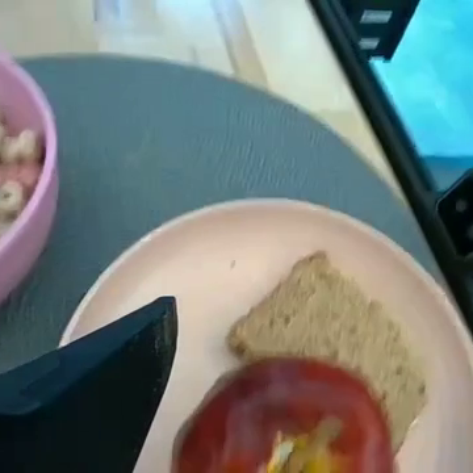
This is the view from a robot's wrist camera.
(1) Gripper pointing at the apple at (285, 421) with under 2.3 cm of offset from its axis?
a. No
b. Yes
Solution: a. No
